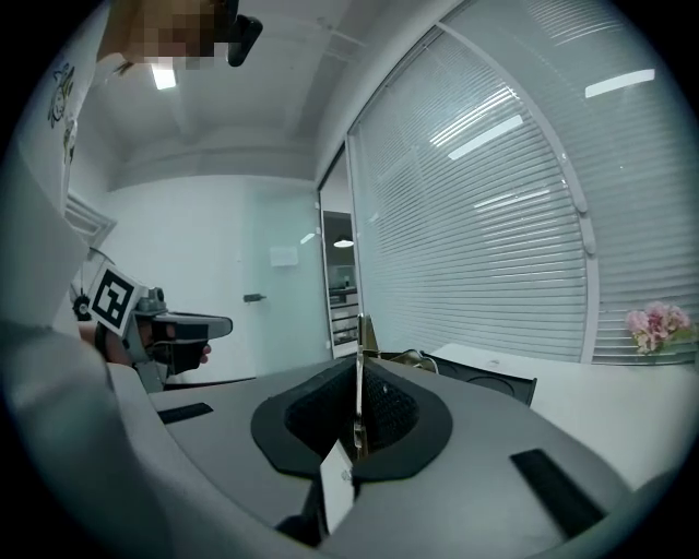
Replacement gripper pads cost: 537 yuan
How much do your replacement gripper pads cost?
The replacement gripper pads cost 537 yuan.
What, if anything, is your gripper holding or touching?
A thin, shiny metallic object
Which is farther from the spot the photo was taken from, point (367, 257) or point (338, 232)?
Given point (367, 257) and point (338, 232), the farther one from the lens is point (338, 232).
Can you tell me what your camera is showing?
A gripper points toward a white table in a bright room with blinds over glass panels, pink flowers on the right, and a person on the left holding a device with a black-and-white square marker.
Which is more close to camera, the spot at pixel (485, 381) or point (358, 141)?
Comparing the spot at pixel (485, 381) with point (358, 141), the nearer to the camera is the spot at pixel (485, 381).
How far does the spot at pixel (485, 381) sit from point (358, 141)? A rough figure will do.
A string stretched from point (358, 141) to the spot at pixel (485, 381) would measure 59 inches.
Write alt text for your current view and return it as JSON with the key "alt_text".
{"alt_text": "Fisheye view from a gripper in a white room with glass panels, blinds and pink flowers on the right."}
